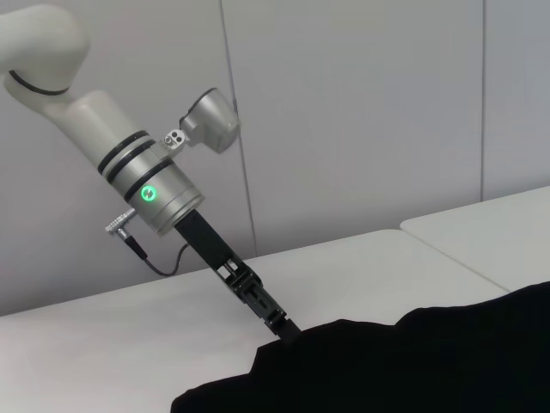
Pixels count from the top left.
<question>How far away does the point at column 214, row 194 sit from the point where this was shot? Answer in centimeters.</question>
<answer>76.9 cm</answer>
<question>Less than 100 cm between the lens and the point at column 45, row 173? Reply YES or NO.</question>
<answer>YES</answer>
<question>For this image, is the camera closer to the point at column 148, row 165 or not, when compared with the point at column 346, row 184? Reply YES or NO.</question>
<answer>YES</answer>
<question>I want to know how far the point at column 214, row 194 is from the point at column 381, row 248. Answer in centimeters.</question>
<answer>25.5 cm</answer>
